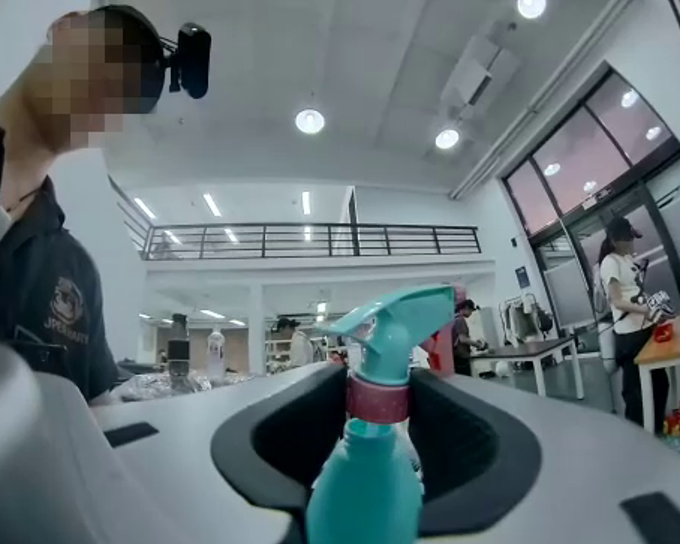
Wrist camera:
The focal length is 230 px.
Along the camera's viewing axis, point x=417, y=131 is 438 cm out.
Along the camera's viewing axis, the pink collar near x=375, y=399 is 9 cm out.
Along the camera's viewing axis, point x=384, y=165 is 474 cm out.
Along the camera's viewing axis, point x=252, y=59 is 290 cm out.
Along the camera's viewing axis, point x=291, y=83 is 344 cm out.
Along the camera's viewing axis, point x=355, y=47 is 272 cm out.
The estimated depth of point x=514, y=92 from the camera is 285 cm.
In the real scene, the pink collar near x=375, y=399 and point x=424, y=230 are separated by 489 cm, point to point.
